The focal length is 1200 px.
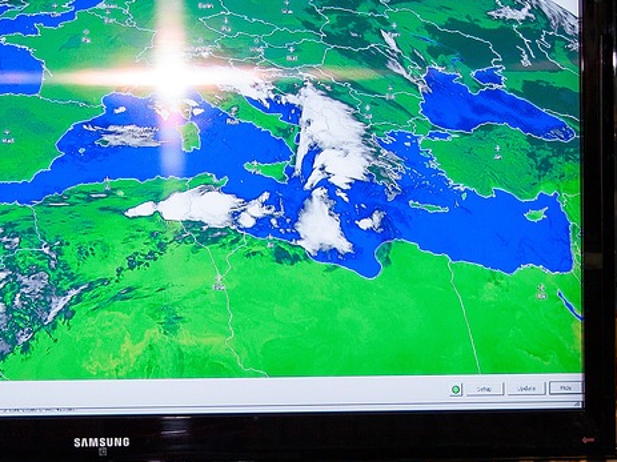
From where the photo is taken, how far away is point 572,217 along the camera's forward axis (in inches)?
79.9

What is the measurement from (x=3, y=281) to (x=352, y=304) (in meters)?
0.58

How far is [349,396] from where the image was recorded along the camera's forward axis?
199 cm

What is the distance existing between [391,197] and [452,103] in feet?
0.63

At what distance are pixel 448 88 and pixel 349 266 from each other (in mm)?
345

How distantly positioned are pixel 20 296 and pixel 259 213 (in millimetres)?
420

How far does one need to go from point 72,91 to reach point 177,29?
204 mm

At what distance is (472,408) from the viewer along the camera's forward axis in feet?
6.54

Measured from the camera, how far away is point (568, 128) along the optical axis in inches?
80.6

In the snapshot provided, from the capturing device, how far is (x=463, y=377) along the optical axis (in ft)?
6.55

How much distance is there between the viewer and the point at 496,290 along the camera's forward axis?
201 cm

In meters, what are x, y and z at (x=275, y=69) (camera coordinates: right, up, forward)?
(-0.06, 0.27, 2.03)

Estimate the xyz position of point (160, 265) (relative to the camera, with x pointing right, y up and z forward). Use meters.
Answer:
(-0.25, -0.06, 1.99)

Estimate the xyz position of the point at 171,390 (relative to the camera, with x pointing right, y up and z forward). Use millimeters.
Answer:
(-229, -267, 1982)

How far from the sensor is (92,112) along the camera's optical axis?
2013 mm

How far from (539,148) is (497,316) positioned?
0.96 feet

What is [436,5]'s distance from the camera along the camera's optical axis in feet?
6.77

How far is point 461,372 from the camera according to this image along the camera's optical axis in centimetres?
200
